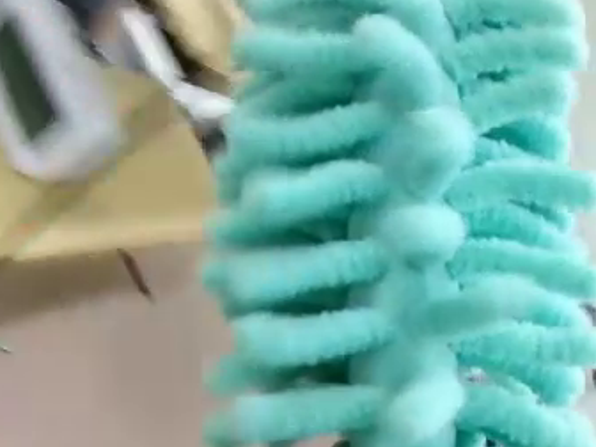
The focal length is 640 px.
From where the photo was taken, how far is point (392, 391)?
0.329ft

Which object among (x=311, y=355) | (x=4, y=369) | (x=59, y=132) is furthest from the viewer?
(x=4, y=369)

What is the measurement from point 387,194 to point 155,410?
24.46 inches

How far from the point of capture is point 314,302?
10.7 centimetres

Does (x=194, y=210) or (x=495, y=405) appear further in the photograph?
(x=194, y=210)

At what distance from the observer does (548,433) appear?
0.339 ft

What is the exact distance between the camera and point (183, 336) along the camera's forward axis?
79.5 centimetres

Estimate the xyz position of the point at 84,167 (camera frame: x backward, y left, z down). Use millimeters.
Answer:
(-460, 159, -43)

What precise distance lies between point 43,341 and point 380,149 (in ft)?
1.80

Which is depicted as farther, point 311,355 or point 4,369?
point 4,369

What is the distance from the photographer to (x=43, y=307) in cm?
60.4

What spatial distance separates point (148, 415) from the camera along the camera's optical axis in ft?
2.14

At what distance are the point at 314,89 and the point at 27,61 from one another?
366mm

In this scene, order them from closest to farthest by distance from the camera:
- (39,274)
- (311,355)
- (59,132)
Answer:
(311,355)
(59,132)
(39,274)

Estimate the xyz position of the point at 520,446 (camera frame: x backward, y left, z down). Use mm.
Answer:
(-105, -39, 39)

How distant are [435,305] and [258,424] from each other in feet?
0.11

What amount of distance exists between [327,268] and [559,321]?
4.4cm

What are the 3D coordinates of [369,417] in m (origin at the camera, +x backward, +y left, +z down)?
(-0.099, -0.011, 0.031)

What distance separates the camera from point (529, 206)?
114 millimetres

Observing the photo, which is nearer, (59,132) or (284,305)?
(284,305)

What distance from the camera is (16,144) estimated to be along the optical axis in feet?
1.36

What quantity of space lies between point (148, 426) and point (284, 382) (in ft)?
1.93

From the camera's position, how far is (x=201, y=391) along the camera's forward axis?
0.76m
